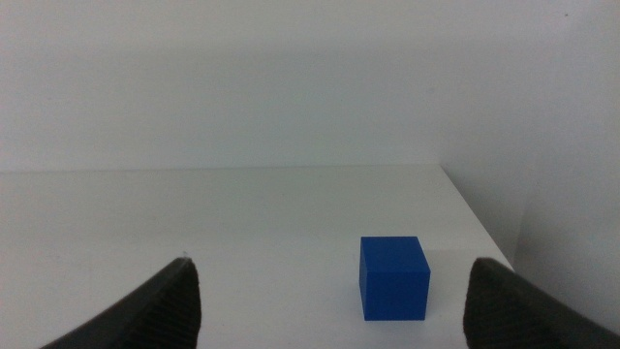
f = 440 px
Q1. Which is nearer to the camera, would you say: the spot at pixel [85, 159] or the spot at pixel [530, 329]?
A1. the spot at pixel [530, 329]

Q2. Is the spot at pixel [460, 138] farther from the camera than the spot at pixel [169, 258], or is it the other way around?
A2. the spot at pixel [460, 138]

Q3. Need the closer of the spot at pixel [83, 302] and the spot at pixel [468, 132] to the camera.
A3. the spot at pixel [83, 302]

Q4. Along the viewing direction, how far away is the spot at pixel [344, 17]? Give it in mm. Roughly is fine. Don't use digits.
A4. five hundred sixty-eight millimetres

